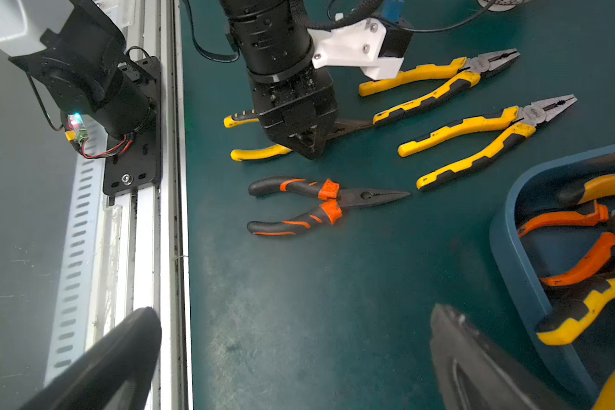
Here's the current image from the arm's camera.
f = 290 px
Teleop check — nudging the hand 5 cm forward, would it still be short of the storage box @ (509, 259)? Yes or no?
Yes
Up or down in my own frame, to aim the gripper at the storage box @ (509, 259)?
Down
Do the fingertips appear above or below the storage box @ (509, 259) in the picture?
Below
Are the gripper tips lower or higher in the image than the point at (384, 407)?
Higher
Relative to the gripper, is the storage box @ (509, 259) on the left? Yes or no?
No
